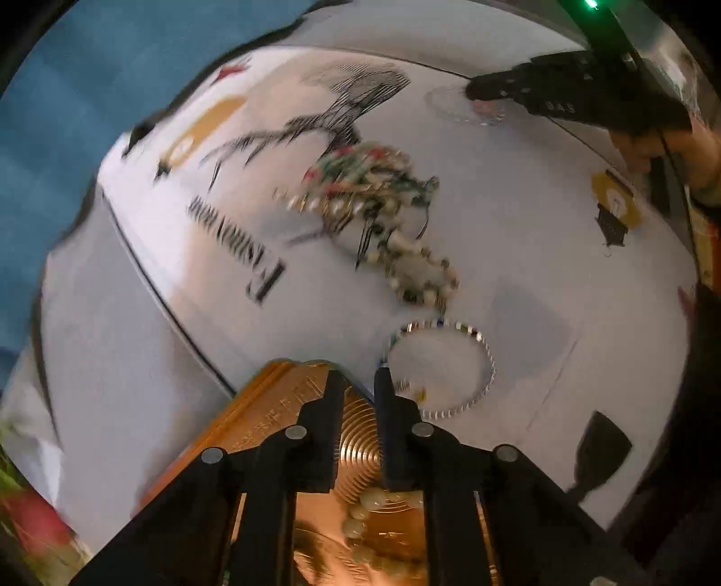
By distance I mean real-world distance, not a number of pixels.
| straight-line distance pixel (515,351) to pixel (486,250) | 5.4 centimetres |
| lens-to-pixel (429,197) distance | 14.6 centimetres |
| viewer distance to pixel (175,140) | 21.6 centimetres |
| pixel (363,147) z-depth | 16.1 centimetres |
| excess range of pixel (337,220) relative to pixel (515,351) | 3.2 centimetres |
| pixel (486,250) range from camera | 13.4 centimetres |
